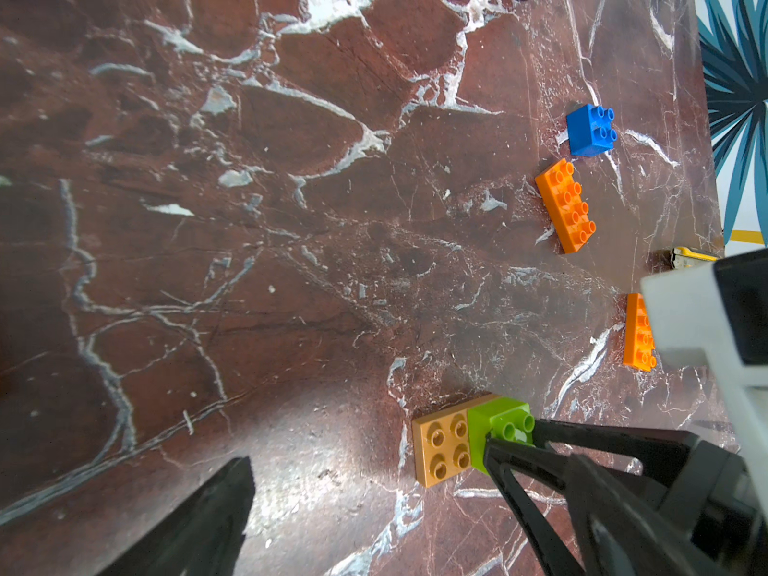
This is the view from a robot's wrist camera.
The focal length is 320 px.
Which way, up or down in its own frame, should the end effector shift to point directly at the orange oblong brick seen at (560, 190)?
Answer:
In gripper coordinates, the vertical direction toward the orange oblong brick seen at (560, 190) is up.
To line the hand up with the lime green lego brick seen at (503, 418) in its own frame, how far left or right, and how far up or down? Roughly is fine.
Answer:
To center the lime green lego brick seen at (503, 418) on the tool axis, the gripper moves 5 cm right and 5 cm down.
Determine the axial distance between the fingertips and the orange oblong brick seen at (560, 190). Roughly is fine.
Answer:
19 cm in the pointing direction.
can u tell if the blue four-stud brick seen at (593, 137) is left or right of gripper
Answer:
Going by the photo, right.
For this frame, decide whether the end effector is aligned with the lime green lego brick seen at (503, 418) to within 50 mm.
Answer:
nope
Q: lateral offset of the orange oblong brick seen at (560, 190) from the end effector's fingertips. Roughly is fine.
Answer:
For the orange oblong brick seen at (560, 190): 12 cm right.
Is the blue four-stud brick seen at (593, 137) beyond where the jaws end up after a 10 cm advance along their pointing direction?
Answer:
yep
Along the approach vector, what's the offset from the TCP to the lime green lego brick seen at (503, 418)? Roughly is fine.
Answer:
Approximately 7 cm.
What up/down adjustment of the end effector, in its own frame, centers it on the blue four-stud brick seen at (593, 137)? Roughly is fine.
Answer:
The TCP, moving up or down in the tool frame to center on the blue four-stud brick seen at (593, 137), needs to go 7 cm up.
